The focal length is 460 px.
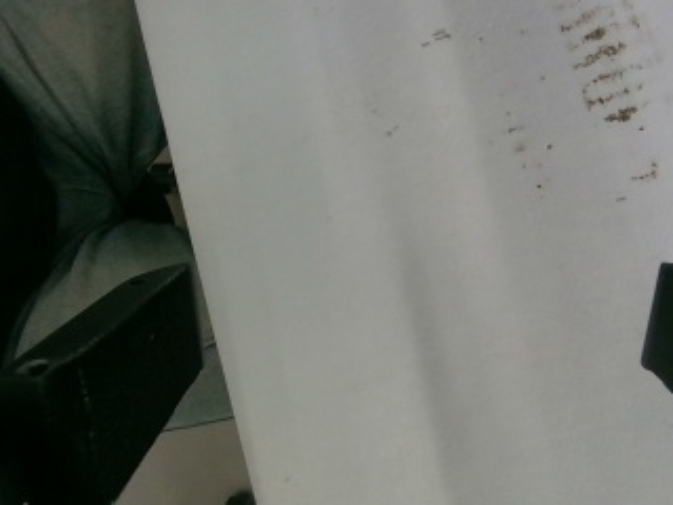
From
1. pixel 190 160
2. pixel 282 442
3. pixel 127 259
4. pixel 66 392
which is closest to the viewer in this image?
pixel 66 392

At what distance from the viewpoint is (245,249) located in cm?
25.3

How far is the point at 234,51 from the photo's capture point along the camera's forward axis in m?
0.262

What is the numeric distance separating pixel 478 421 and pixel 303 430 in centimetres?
9.0

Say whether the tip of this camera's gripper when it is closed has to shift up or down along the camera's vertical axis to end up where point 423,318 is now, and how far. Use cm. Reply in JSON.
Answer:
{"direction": "down", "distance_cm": 2.8}

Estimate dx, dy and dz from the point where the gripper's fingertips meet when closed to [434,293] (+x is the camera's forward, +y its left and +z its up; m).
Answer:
(0.122, -0.032, -0.015)

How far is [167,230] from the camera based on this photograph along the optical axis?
43.9 centimetres

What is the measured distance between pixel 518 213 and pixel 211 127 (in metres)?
0.173

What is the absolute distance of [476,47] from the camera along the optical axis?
237mm

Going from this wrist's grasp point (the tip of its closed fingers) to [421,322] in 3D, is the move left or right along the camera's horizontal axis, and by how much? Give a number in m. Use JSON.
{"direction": "right", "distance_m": 0.025}

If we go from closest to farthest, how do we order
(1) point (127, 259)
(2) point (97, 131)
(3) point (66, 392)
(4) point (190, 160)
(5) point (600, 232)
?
(3) point (66, 392), (5) point (600, 232), (4) point (190, 160), (1) point (127, 259), (2) point (97, 131)

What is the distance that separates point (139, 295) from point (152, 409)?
20mm

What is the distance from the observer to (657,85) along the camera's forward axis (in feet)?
0.719

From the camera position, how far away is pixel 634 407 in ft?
0.694

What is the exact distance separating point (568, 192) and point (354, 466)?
17.9 centimetres

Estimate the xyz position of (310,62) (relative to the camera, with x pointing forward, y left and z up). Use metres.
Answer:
(0.253, 0.014, 0.105)

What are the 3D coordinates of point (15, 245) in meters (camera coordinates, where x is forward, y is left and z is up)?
(0.365, 0.240, 0.006)

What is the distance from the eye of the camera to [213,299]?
0.834ft

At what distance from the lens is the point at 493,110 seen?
0.234 meters

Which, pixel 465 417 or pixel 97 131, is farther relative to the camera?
pixel 97 131

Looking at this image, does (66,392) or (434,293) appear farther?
(434,293)

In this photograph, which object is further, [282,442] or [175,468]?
[175,468]

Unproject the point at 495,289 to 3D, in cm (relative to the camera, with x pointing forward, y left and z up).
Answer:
(22.8, -8.1, -1.9)

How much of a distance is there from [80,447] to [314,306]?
0.591ft

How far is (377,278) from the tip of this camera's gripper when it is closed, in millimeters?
128

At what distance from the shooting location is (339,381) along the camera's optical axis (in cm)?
23.9

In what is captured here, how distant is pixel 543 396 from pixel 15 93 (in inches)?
18.08
